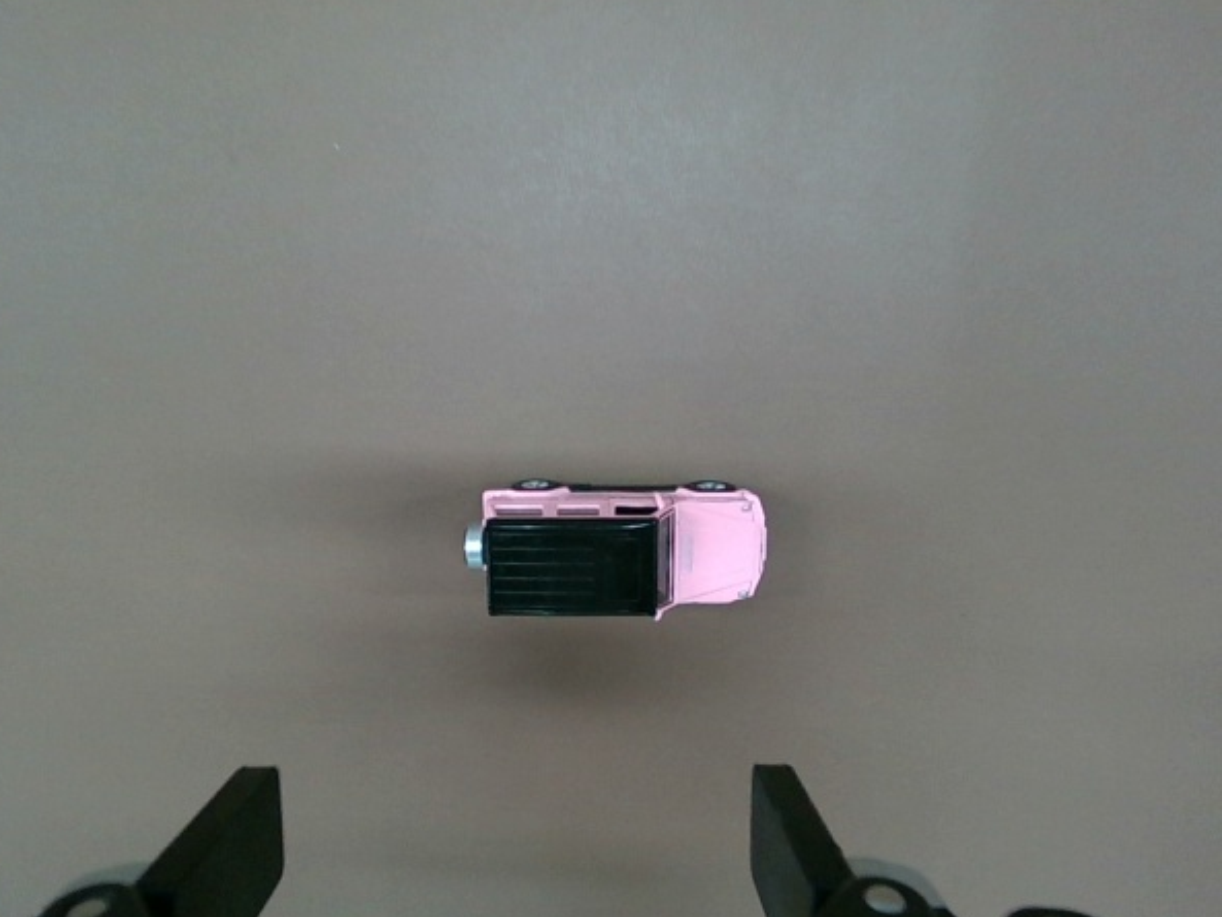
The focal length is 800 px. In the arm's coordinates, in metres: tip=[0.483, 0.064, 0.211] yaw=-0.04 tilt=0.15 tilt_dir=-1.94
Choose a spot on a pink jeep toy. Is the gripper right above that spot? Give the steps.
Pink jeep toy: pixel (619, 549)
Spot straight below the gripper: (564, 533)
Error right in the image ≈ 0.022 m
Error up in the image ≈ -0.007 m
Image right, in the arm's axes = (cos(yaw), sin(yaw)) = (cos(-0.04), sin(-0.04)) = (0.999, -0.040)
Image up, in the arm's axes = (-sin(yaw), cos(yaw)) = (0.040, 0.999)
Move = error right · image right + error up · image up = 0.022 · (0.999, -0.040) + (-0.007) · (0.040, 0.999) = (0.022, -0.008) m
Target = tip + move = (0.483, 0.064) + (0.022, -0.008) = (0.505, 0.056) m
Length of the move = √(0.022² + (-0.008)²) = 0.023 m
Lined up (within 0.02 m)? 0.023 ≥ 0.02, so no
